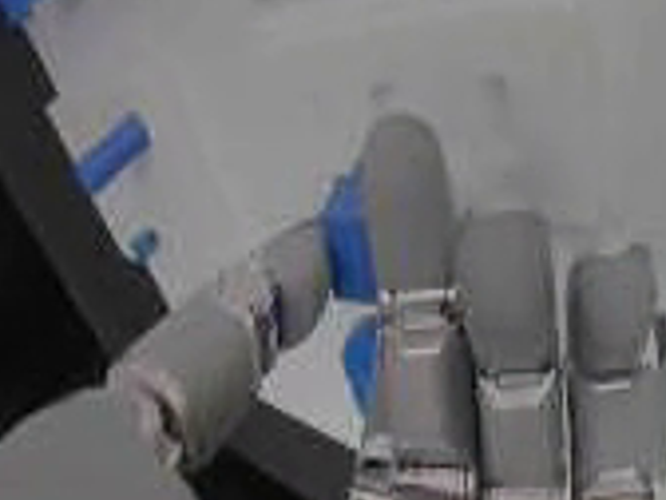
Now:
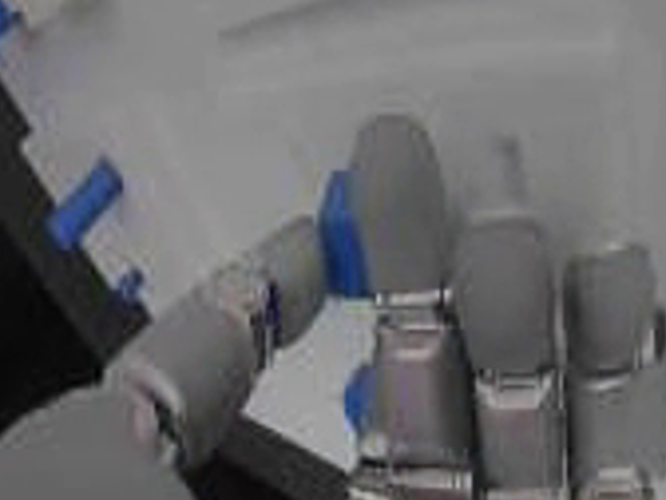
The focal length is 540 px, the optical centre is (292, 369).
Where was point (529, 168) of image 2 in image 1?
[511, 107]
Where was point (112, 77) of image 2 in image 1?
[147, 35]
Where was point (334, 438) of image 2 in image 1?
[338, 414]
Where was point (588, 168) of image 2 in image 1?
[561, 106]
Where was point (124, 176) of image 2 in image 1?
[150, 130]
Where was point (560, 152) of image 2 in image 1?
[538, 92]
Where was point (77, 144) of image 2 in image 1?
[105, 101]
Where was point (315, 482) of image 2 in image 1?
[316, 459]
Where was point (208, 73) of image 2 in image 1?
[237, 31]
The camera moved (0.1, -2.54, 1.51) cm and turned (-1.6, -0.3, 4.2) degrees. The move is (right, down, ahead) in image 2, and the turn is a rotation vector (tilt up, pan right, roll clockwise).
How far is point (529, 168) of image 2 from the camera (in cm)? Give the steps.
In image 1: (511, 107)
Lens distortion: too large to triangulate
Depth ≈ 10.6 cm
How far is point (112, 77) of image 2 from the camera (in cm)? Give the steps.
In image 1: (147, 35)
Lens distortion: too large to triangulate
Depth ≈ 20.5 cm
